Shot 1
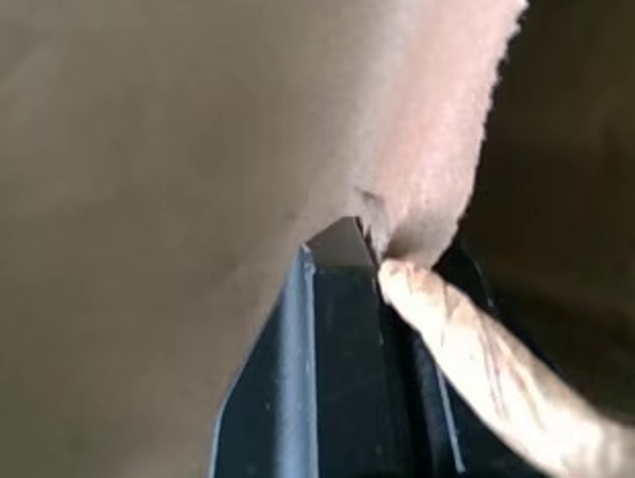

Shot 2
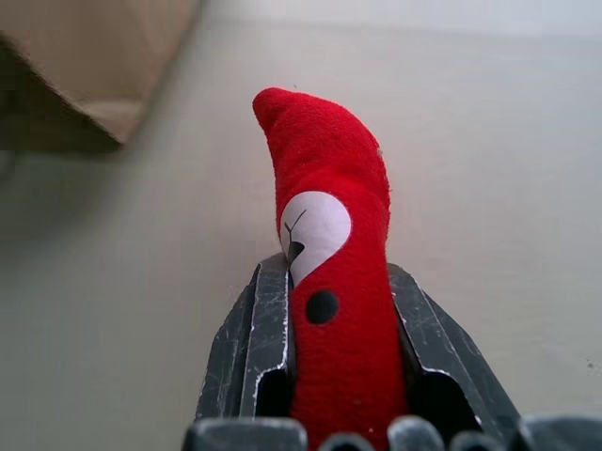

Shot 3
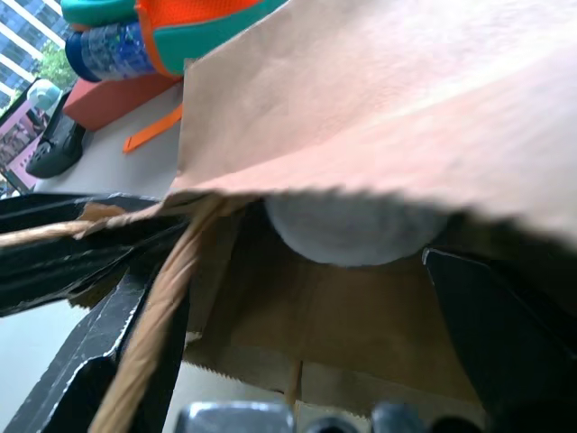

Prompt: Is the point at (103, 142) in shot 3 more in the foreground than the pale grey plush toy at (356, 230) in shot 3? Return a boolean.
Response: false

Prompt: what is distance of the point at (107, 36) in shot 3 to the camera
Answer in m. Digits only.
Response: 0.33

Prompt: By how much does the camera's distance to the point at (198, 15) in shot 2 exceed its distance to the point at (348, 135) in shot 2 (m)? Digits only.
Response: 0.10

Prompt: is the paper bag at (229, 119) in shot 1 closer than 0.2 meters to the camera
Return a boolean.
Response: true

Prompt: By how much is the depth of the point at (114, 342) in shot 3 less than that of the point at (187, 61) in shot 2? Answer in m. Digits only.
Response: 0.11

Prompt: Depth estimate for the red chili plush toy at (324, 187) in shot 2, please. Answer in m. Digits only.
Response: 0.08

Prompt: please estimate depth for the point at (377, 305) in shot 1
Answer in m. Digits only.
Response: 0.07

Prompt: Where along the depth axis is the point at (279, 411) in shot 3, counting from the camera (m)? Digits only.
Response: 0.06

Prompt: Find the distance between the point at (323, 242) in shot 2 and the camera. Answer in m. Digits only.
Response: 0.07

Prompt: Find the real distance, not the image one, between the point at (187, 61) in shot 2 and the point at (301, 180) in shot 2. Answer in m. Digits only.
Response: 0.12

